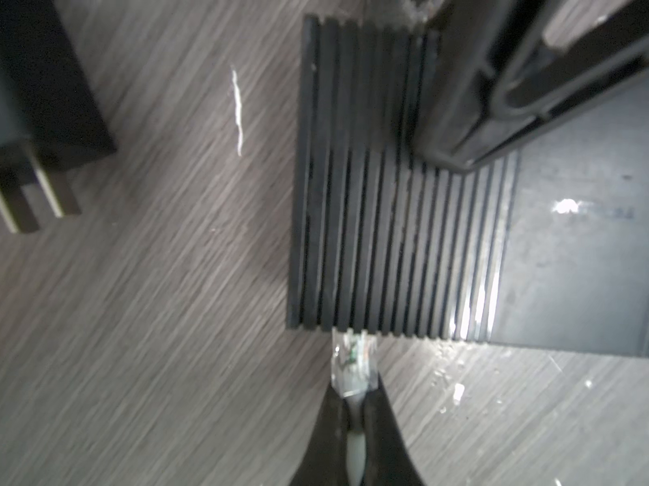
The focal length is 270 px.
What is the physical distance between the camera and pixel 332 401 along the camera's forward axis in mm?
78

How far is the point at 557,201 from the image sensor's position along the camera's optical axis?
6.0cm

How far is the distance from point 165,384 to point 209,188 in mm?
69

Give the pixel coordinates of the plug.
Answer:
(354, 361)

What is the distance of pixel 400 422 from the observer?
10.0cm

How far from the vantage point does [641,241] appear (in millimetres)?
61

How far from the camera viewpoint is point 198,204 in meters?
0.093

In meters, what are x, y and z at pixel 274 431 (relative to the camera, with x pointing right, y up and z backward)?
(-0.018, -0.065, -0.106)

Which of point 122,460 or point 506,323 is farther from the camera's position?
point 122,460

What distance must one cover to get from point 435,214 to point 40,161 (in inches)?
3.88

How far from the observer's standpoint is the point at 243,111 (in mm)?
87

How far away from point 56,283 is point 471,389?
0.487 feet

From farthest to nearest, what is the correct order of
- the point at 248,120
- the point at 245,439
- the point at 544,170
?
1. the point at 245,439
2. the point at 248,120
3. the point at 544,170

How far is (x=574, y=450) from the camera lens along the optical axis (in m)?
0.096

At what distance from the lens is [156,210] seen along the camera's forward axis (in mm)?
95

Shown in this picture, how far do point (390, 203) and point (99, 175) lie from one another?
0.309 ft

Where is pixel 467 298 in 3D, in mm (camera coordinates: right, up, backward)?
(35, -13, -64)

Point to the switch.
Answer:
(375, 235)

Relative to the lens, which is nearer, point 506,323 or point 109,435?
point 506,323
